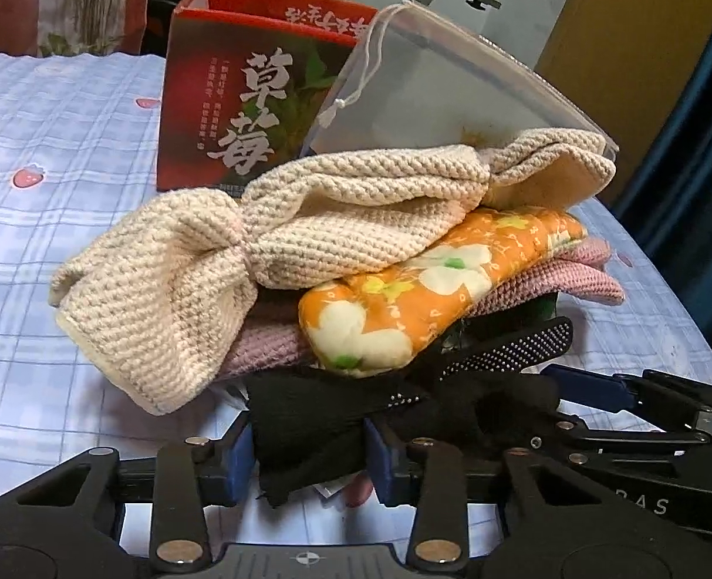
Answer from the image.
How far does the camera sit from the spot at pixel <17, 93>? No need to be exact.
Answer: Approx. 33 centimeters
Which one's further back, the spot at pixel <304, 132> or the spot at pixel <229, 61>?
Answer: The spot at pixel <304, 132>
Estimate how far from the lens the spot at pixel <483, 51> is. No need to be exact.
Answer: Approx. 17 centimeters
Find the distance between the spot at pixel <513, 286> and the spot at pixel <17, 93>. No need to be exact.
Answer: Approx. 49 centimeters
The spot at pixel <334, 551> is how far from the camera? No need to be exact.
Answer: Approx. 6 centimeters
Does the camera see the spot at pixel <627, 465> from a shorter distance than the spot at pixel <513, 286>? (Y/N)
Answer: Y
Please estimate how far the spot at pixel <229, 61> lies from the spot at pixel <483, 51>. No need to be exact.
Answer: Approx. 14 centimeters
